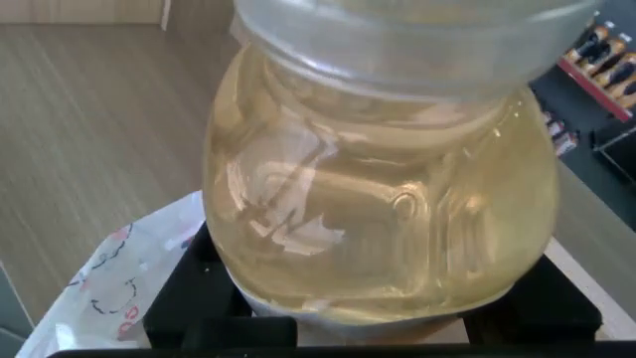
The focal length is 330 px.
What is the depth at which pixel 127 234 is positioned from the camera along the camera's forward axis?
0.809 feet

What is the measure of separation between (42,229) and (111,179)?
79 mm

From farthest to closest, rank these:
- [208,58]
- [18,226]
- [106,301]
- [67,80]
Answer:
[208,58]
[67,80]
[18,226]
[106,301]

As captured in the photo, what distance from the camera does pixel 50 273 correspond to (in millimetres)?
289

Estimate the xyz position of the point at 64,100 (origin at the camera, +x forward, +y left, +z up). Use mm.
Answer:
(385, 302, 88)

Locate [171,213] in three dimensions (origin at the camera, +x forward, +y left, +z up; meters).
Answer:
(0.264, 0.118, -0.032)

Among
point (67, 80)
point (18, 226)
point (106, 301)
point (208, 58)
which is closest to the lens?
point (106, 301)

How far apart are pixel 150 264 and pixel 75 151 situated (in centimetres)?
19.8

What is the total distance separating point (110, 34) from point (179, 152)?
22.7cm

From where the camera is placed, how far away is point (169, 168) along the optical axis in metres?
0.40

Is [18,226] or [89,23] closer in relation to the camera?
[18,226]

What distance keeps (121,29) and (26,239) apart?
0.34 metres

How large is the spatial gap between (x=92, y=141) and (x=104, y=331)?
0.797 ft

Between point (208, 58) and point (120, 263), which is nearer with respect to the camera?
point (120, 263)

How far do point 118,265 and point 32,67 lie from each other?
31.9 cm

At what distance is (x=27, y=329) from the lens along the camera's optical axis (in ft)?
0.86

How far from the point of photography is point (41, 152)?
0.34 metres

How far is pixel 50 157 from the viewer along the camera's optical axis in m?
0.34

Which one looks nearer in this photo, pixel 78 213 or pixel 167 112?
pixel 78 213

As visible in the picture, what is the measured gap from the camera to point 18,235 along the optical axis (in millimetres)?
295

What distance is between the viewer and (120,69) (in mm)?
447

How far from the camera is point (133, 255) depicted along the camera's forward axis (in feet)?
0.81

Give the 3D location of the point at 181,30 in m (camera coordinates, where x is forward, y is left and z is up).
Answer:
(0.544, 0.225, 0.243)
